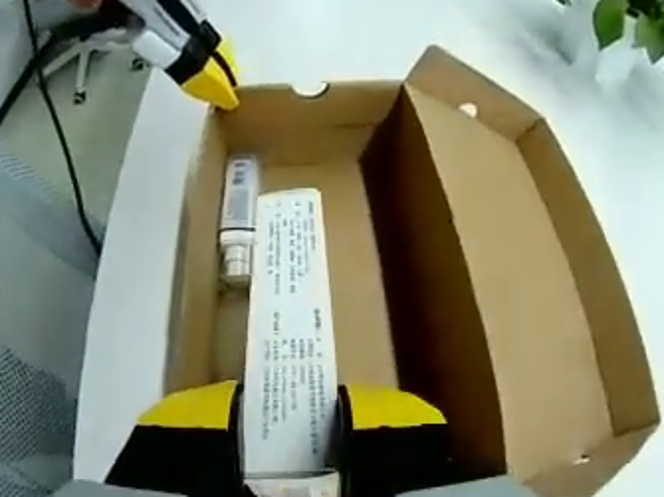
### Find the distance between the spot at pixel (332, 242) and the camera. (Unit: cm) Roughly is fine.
33 centimetres.

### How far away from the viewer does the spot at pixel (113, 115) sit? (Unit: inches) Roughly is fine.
60 inches.

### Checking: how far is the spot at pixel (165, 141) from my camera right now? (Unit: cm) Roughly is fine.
39 centimetres.

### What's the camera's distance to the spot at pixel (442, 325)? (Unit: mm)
250 millimetres.

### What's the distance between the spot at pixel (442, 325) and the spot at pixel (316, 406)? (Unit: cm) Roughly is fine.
16 centimetres.

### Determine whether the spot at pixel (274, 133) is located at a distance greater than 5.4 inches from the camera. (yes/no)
Yes.

